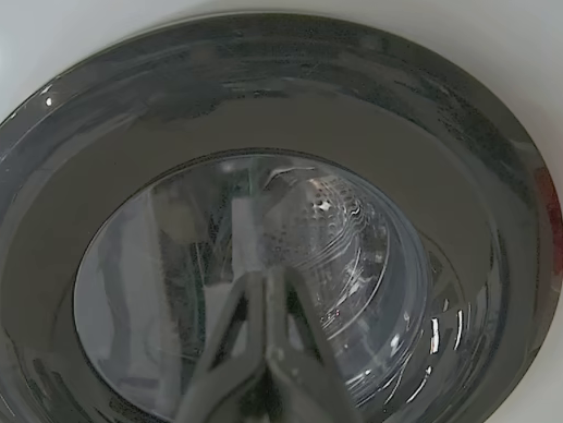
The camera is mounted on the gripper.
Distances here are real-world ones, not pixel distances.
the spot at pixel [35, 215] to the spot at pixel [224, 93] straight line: 6.0 in.
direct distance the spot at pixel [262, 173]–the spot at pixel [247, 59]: 3.8 in.
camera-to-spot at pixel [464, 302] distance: 17.0 in.
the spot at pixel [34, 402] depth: 16.7 in.
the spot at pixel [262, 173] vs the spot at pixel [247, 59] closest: The spot at pixel [247, 59].
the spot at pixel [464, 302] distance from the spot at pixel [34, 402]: 14.2 in.
